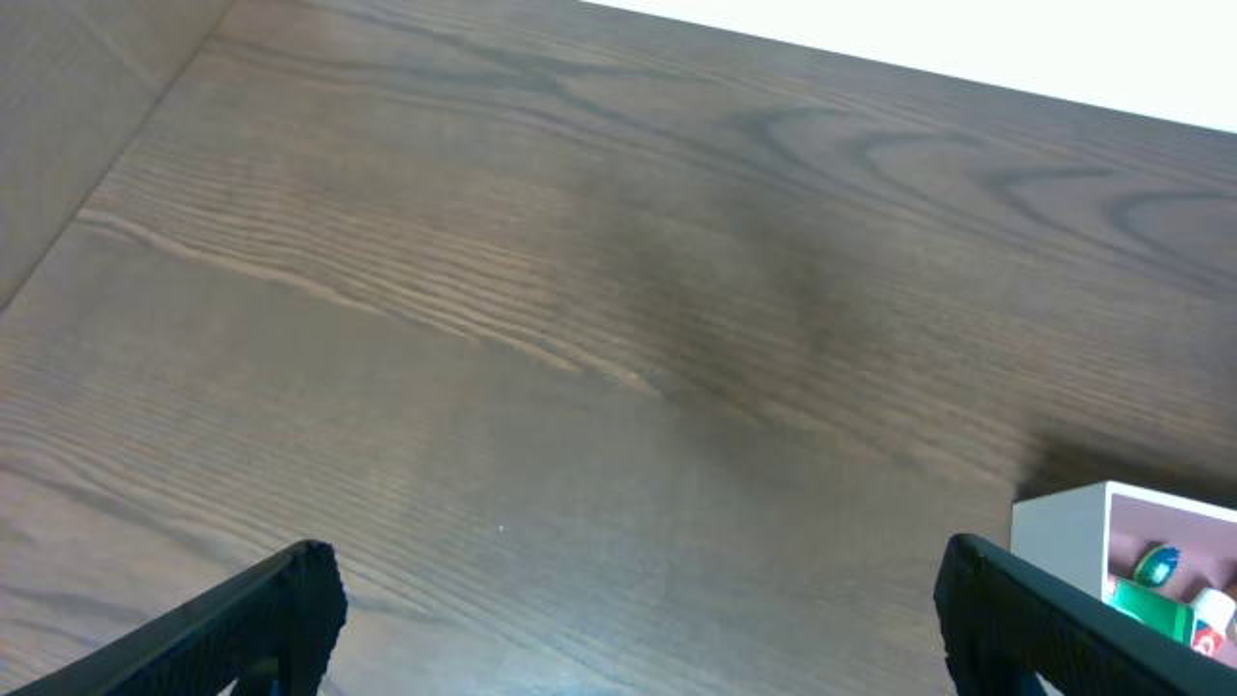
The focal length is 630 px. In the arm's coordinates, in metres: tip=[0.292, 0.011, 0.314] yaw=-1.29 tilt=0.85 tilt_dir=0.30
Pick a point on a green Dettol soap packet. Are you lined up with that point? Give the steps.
Green Dettol soap packet: pixel (1135, 596)
Spot straight below the gripper: (626, 600)
Error right in the image ≈ 0.294 m
Error up in the image ≈ 0.005 m
Image right, in the arm's axes = (cos(yaw), sin(yaw)) = (cos(-1.29), sin(-1.29)) = (0.277, -0.961)
Image up, in the arm's axes = (-sin(yaw), cos(yaw)) = (0.961, 0.277)
Move = error right × image right + error up × image up = 0.294 × (0.277, -0.961) + 0.005 × (0.961, 0.277) = (0.086, -0.281) m
New position = tip + move = (0.292, 0.011) + (0.086, -0.281) = (0.378, -0.270) m
Distance to move = √(0.086² + (-0.281)²) = 0.294 m
Lined up (within 0.02 m)? 0.294 ≥ 0.02, so no
